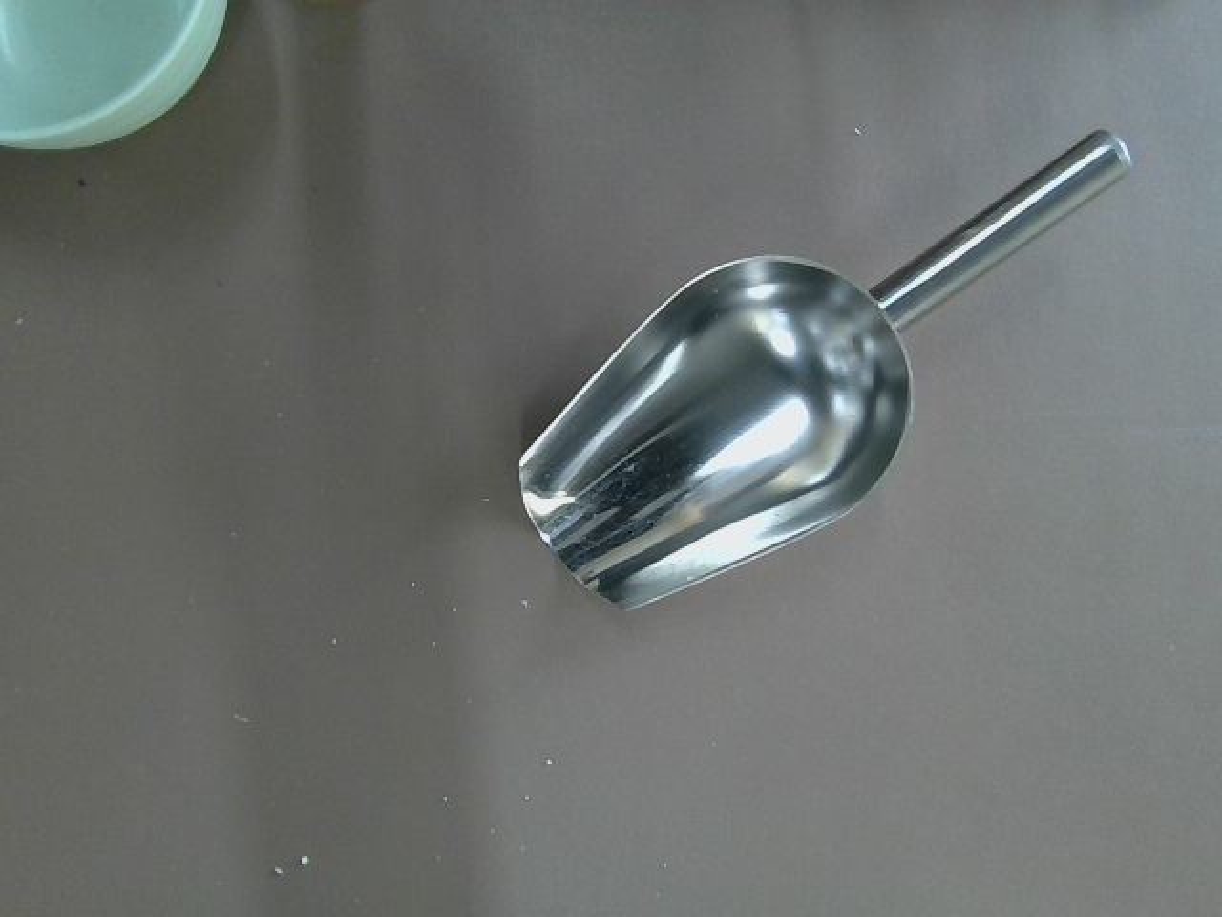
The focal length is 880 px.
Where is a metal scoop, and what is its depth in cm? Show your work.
Position in the image: (745, 419)
Endpoints: (747, 258), (908, 418)
Apparent size = √((908 - 747)² + (418 - 258)²) = 227 px
Physical size ≈ 7.8 cm
Depth = focal length · physical size / apparent size = 880 · 7.8 / 227 = 30.2 cm
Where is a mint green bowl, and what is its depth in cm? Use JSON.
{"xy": [90, 67], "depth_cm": 33.0}
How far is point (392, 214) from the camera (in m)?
0.339
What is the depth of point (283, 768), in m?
0.342
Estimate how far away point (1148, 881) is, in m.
0.349
